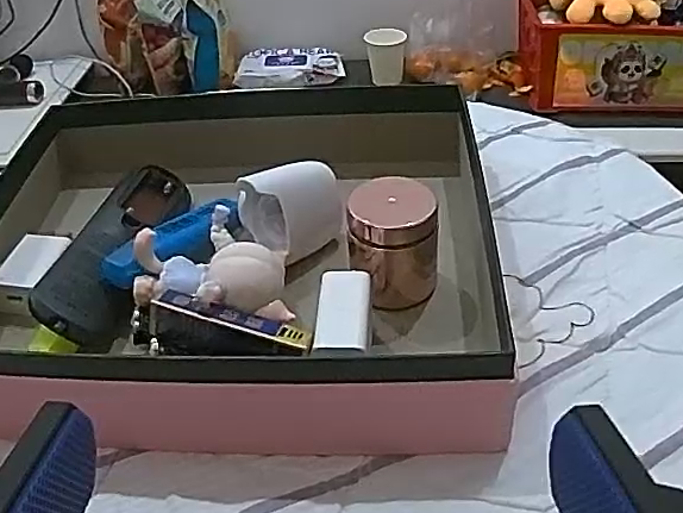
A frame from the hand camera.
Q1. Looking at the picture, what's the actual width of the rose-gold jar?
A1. It measures about 4.4 centimetres.

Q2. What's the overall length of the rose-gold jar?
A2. My estimate is 6.8 centimetres.

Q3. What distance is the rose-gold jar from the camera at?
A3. Maybe 35.8 centimetres.

